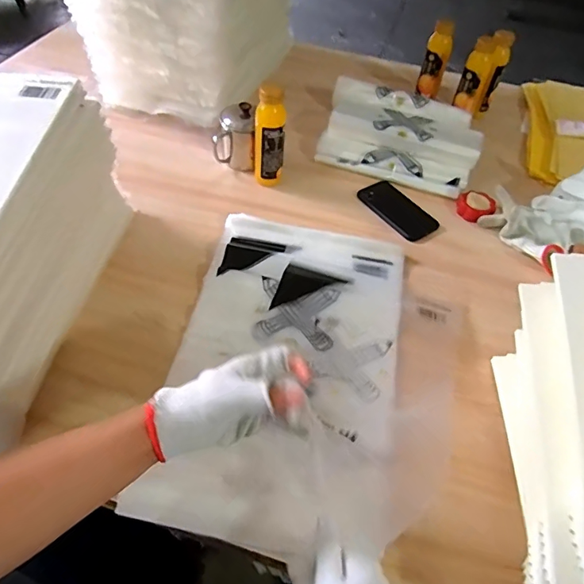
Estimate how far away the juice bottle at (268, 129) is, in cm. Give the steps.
Opposite edges: (272, 84), (266, 186)
Actual span ≈ 17.6 cm
Apparent span = √((272 - 266)² + (186 - 84)²) = 102 px
Focal length ≈ 460 px
Distance from the camera = focal length × actual span / apparent span = 460 × 17.6 / 102 = 79.4 cm
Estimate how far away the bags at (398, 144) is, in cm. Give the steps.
Opposite edges: (329, 117), (479, 159)
Actual span ≈ 31.0 cm
Apparent span = √((479 - 329)² + (159 - 117)²) = 156 px
Distance from the camera = focal length × actual span / apparent span = 460 × 31.0 / 156 = 91.4 cm
